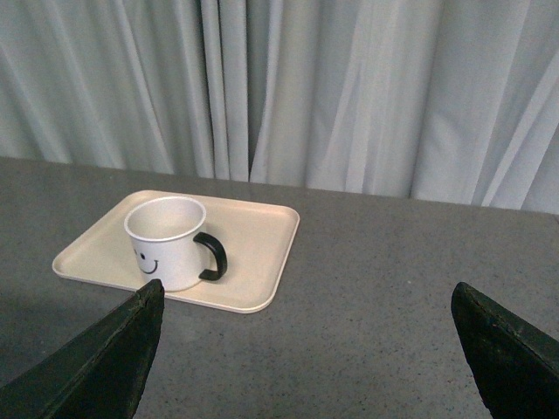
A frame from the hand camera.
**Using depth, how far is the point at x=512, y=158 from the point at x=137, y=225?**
536 millimetres

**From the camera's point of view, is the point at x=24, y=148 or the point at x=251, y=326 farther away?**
The point at x=24, y=148

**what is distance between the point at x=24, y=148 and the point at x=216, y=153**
489 millimetres

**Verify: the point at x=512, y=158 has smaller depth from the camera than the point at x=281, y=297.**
No

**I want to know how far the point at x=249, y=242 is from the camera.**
516 millimetres

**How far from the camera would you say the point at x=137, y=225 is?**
421 millimetres

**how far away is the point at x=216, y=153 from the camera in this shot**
649 millimetres

